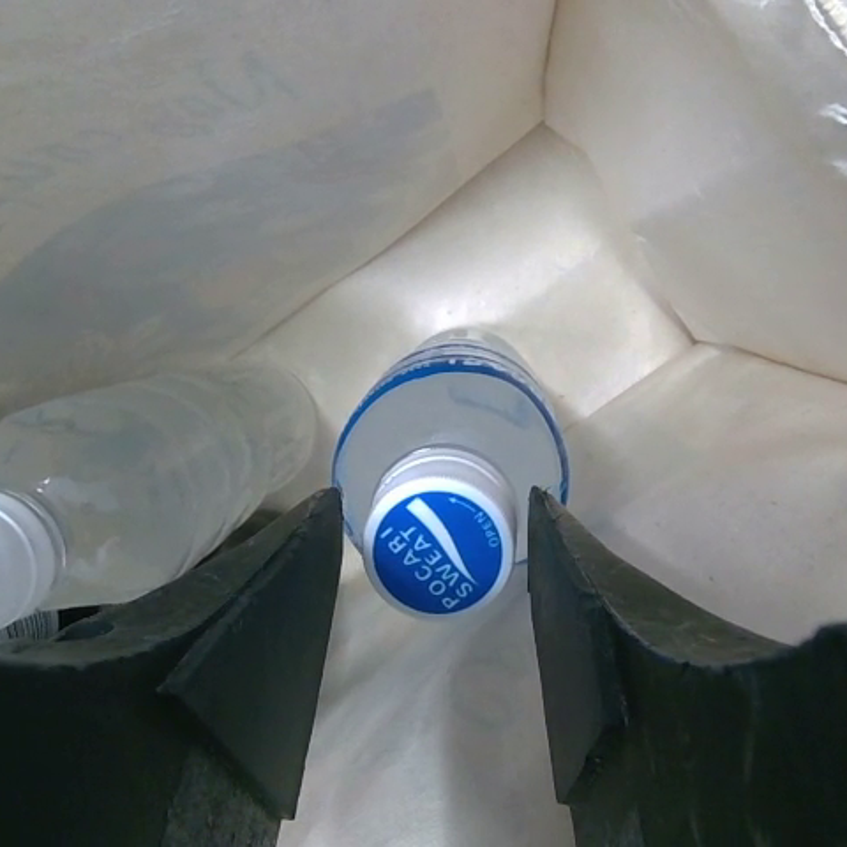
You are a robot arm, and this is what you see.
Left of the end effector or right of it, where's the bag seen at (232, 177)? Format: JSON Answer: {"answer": "left"}
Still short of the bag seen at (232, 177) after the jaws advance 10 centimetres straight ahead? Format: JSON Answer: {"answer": false}
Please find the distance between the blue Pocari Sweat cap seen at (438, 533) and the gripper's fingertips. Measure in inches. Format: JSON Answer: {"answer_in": 0.8}
